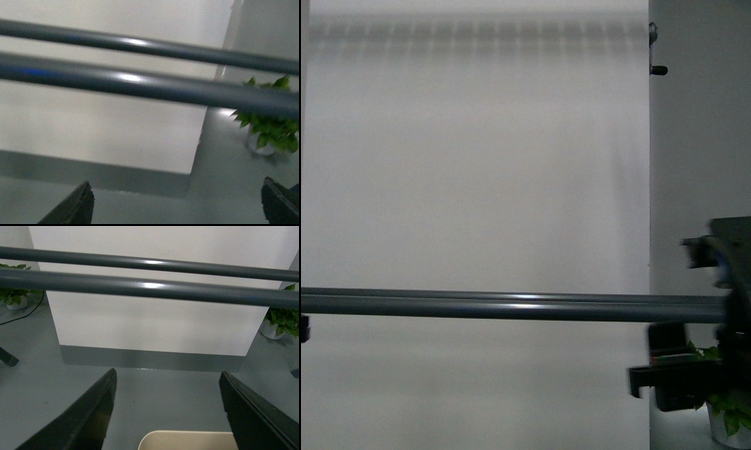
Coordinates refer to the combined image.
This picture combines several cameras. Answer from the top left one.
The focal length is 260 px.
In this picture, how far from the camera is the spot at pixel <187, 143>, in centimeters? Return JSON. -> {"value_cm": 81.0}
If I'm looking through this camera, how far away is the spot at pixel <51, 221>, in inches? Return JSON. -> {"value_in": 2.9}
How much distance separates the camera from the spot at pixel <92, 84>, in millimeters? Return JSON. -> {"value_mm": 212}
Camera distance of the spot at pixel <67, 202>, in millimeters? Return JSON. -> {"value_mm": 82}
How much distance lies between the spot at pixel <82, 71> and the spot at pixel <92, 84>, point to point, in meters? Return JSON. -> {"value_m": 0.014}
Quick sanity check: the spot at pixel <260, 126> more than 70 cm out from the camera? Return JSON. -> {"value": true}
